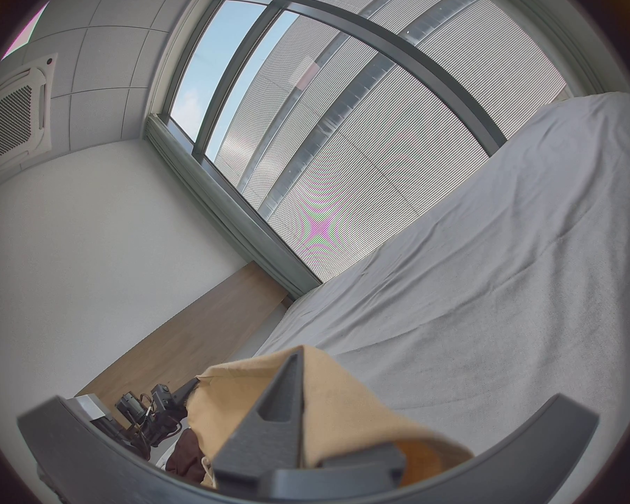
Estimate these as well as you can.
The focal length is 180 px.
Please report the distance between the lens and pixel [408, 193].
It's about 0.925 meters away.

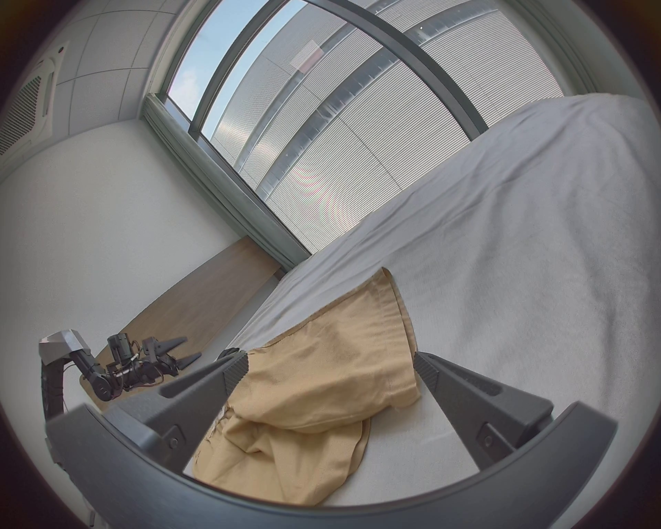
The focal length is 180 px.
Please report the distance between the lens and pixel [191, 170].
It's about 1.174 meters away.

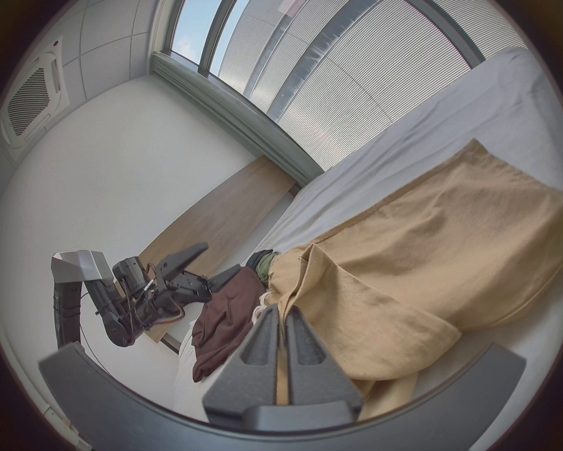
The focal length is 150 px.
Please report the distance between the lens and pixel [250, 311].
It's about 0.324 meters away.

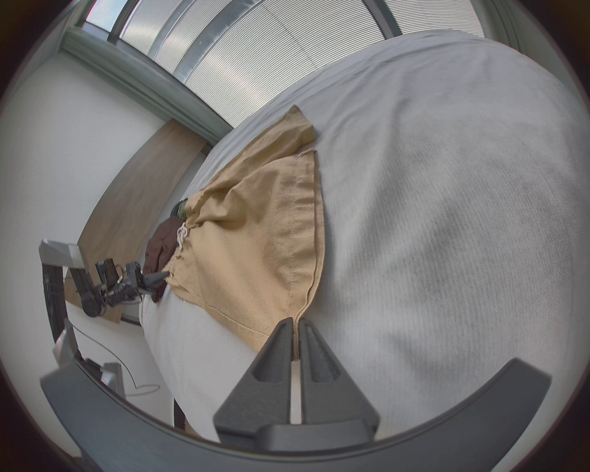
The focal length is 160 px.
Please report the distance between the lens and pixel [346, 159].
It's about 0.164 meters away.

